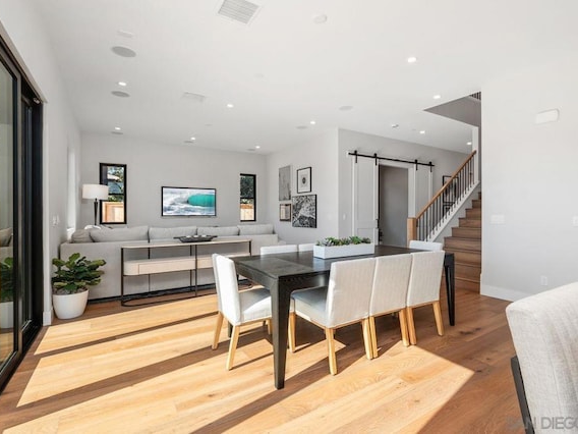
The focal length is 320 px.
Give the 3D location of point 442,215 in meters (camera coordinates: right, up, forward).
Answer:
(3.20, 0.03, 6.51)

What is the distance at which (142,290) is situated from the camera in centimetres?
447

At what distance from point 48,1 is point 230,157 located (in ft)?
19.5

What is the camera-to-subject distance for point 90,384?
223 centimetres

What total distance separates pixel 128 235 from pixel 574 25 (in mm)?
5621

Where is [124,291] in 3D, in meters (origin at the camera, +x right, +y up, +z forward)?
(-2.18, -1.00, 4.36)

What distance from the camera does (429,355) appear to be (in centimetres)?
252

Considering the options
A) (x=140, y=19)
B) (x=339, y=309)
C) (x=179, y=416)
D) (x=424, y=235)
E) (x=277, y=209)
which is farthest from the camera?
(x=277, y=209)

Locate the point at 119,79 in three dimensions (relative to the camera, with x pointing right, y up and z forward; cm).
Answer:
(-220, 179, 427)

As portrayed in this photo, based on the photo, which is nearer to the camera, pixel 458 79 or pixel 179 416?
pixel 179 416

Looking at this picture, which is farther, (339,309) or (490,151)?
(490,151)

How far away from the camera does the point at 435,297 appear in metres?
2.81

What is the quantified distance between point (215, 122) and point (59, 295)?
3.88 m

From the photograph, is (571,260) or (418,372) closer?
(418,372)

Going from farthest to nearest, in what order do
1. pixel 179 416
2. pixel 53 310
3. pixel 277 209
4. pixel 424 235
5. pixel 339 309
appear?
pixel 277 209, pixel 424 235, pixel 53 310, pixel 339 309, pixel 179 416

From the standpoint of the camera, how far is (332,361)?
2248 mm

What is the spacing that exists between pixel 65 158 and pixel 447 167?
8.03 meters

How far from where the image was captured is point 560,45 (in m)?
3.25

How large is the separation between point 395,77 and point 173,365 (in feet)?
13.2

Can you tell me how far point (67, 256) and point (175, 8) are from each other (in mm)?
3024

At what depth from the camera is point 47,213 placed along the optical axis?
3260 mm

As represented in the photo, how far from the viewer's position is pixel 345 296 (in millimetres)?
2244

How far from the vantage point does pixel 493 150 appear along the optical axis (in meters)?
4.25
